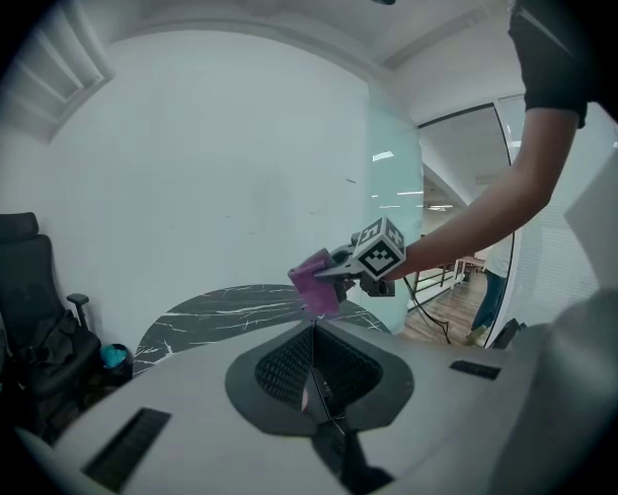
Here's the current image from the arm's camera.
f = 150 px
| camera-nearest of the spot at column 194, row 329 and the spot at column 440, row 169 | The spot at column 194, row 329. |
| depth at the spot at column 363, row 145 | 0.983 metres. |
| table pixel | column 224, row 309 |
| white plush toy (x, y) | No white plush toy in this image. |
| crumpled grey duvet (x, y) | No crumpled grey duvet in this image. |
